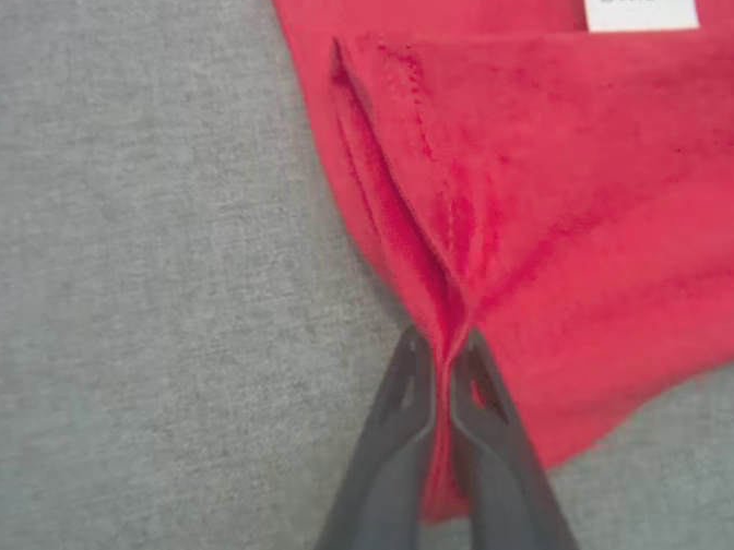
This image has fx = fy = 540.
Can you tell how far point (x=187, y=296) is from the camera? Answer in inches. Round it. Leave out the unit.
5

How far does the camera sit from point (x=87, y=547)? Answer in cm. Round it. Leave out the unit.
10

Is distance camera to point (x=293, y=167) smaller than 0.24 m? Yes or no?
Yes

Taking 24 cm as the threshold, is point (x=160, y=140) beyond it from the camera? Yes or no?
No

